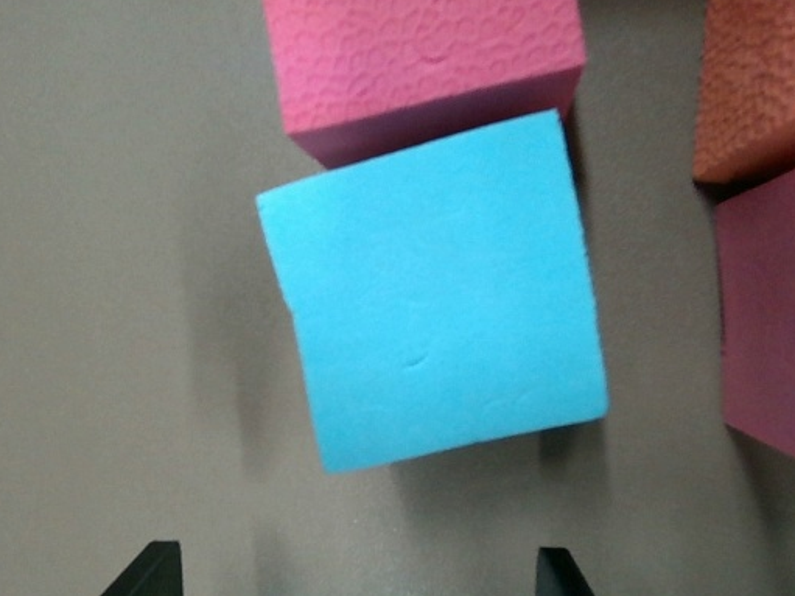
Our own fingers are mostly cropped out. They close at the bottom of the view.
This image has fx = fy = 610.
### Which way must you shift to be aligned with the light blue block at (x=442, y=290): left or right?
Right

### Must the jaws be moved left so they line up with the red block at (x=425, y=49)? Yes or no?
No

